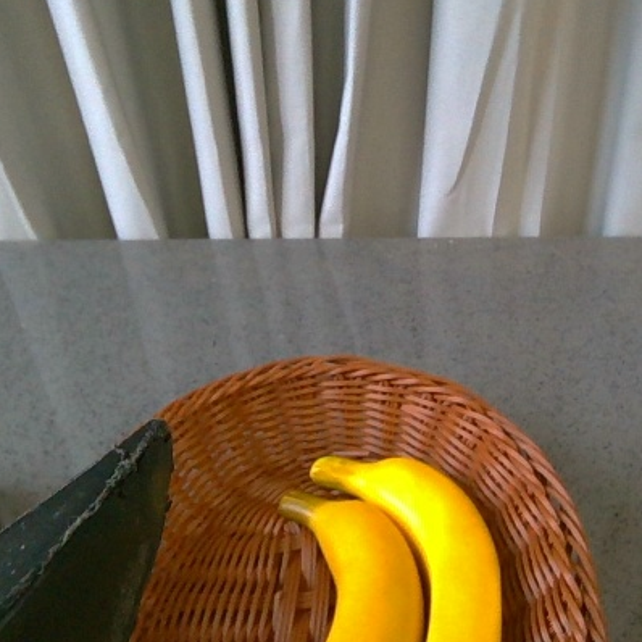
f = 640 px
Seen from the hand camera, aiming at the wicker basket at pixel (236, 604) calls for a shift down.
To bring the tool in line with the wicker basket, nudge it left.
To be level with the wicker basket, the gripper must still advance 0.12 m.
